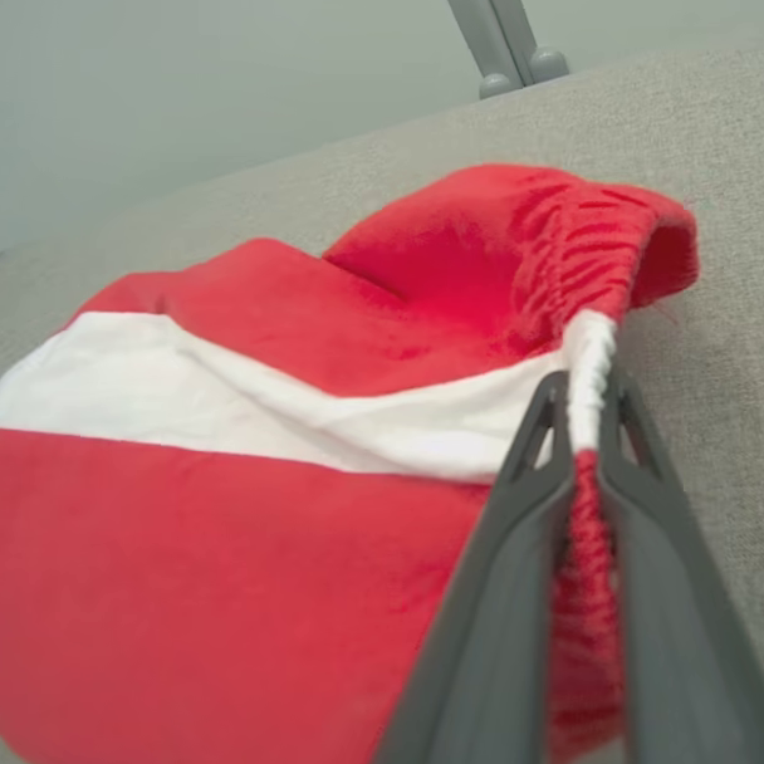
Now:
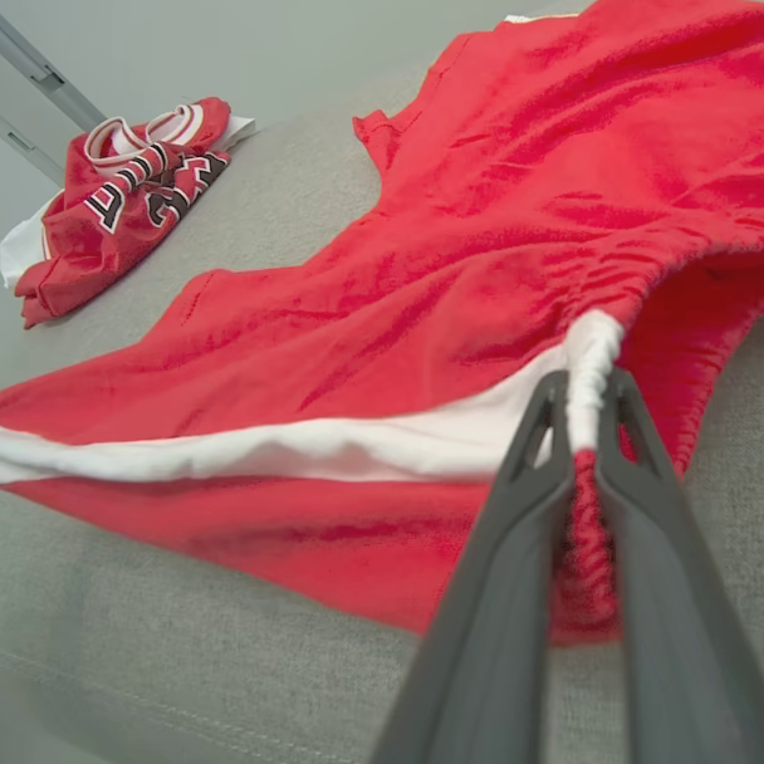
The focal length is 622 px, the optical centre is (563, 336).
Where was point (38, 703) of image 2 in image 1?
out of view
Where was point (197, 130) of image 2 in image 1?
out of view
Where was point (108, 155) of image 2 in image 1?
out of view
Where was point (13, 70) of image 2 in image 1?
out of view
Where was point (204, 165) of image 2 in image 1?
out of view
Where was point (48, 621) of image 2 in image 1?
out of view
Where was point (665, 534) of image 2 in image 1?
on the gripper
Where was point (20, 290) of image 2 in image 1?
out of view
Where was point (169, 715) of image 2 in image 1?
out of view
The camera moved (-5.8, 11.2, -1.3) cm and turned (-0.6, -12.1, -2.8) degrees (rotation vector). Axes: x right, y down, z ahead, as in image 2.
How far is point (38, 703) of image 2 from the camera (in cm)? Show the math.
Match in image 1: out of view, so can't triangulate
Depth by eye ≈ 25.5 cm
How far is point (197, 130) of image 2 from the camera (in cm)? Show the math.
Match in image 1: out of view, so can't triangulate
Depth by eye ≈ 53.0 cm
